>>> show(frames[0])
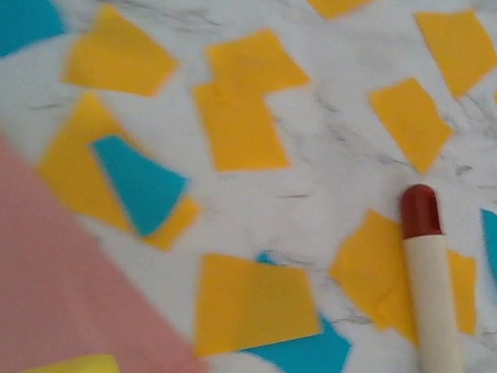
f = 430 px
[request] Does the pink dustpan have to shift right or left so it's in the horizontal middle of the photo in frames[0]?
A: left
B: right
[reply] B
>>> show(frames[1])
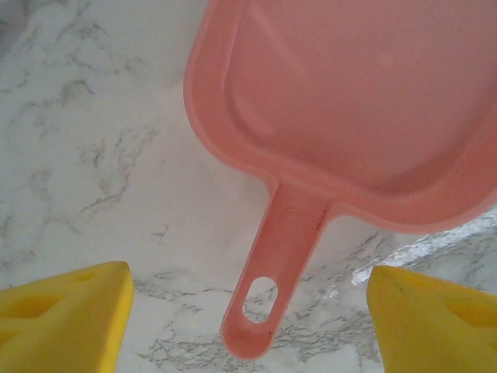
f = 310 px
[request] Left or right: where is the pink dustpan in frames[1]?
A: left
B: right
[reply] B
